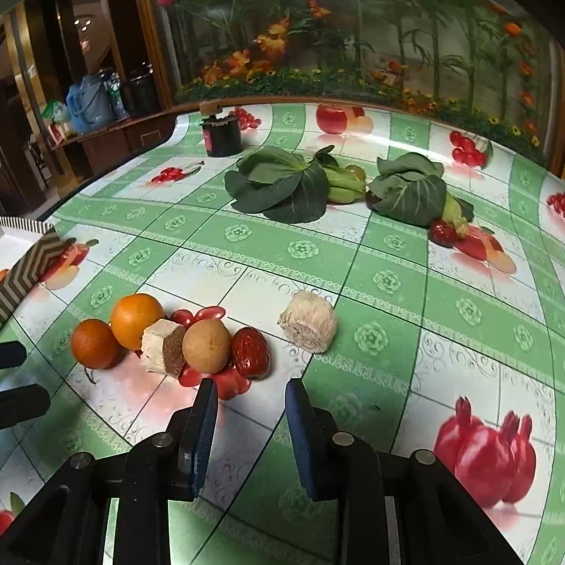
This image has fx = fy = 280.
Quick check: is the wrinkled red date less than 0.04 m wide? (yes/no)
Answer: yes
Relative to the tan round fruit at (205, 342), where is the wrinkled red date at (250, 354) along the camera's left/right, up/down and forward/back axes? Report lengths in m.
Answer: right: 0.022 m, down: 0.006 m, forward: 0.000 m
